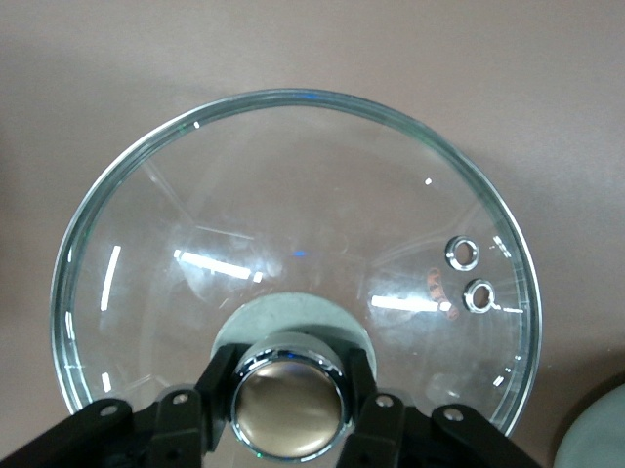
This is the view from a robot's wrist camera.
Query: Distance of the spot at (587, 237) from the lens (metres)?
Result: Around 0.328 m.
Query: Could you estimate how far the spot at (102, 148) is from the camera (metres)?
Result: Around 0.341 m.
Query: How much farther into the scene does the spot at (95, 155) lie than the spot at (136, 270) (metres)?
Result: Around 0.165 m.
